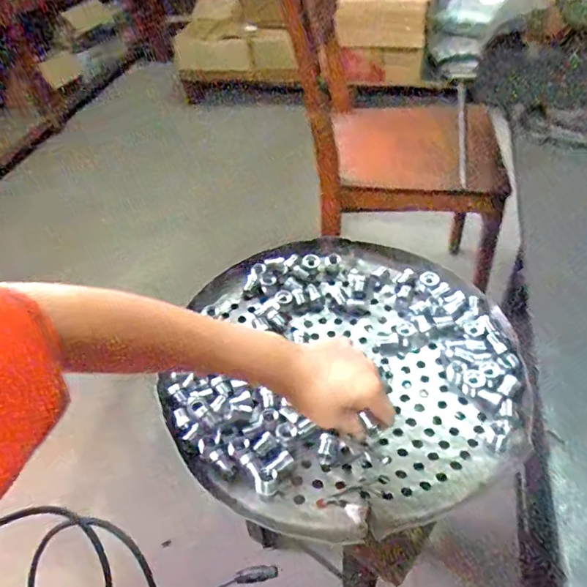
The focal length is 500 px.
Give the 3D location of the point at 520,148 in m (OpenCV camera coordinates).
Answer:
(0.410, -0.262, 0.901)

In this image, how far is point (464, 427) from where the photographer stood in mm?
510

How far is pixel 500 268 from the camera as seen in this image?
3.342ft

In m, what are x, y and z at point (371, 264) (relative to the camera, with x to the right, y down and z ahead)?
(0.104, -0.039, 0.668)

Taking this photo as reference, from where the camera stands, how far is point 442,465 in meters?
0.473

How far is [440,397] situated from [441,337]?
79 millimetres

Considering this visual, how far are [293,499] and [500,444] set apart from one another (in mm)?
207

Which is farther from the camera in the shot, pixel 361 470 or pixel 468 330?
pixel 468 330

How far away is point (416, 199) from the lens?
1.045 m

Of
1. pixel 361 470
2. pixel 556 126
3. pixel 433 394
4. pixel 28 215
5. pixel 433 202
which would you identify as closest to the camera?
pixel 28 215

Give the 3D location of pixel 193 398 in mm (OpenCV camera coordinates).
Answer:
(-104, 109, 520)

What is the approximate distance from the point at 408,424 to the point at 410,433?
12 millimetres

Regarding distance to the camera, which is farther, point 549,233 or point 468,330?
point 549,233

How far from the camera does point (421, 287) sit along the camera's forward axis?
63.6 centimetres

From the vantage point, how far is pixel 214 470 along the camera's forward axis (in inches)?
18.12

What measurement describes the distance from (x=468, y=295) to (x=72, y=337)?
17.82 inches

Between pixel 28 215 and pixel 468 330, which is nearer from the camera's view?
pixel 28 215

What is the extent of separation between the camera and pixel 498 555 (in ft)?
2.435

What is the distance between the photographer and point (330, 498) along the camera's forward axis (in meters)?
0.449

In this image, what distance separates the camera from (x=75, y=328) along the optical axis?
1.086 ft

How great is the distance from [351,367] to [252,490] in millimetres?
143

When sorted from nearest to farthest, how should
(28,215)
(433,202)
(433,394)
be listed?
1. (28,215)
2. (433,394)
3. (433,202)

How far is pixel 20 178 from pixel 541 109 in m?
0.823
